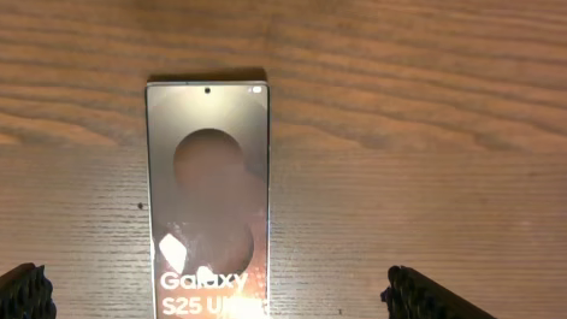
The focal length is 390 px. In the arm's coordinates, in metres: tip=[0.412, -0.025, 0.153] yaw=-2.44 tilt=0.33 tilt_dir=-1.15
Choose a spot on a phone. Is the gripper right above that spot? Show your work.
Phone: pixel (206, 112)
Where the gripper would land: (202, 168)
Error right in the image ≈ 0.003 m
Error up in the image ≈ 0.036 m
Image right, in the arm's axes = (cos(yaw), sin(yaw)) = (cos(-2.44), sin(-2.44)) = (-0.764, -0.645)
Image up, in the arm's axes = (-sin(yaw), cos(yaw)) = (0.645, -0.764)
Move = error right × image right + error up × image up = 0.003 × (-0.764, -0.645) + 0.036 × (0.645, -0.764) = (0.021, -0.029) m
Goal = tip + move = (0.412, -0.025) + (0.021, -0.029) = (0.433, -0.054) m
Distance to move = √(0.021² + (-0.029)²) = 0.036 m
Lined up (within 0.02 m)? 0.036 ≥ 0.02, so no
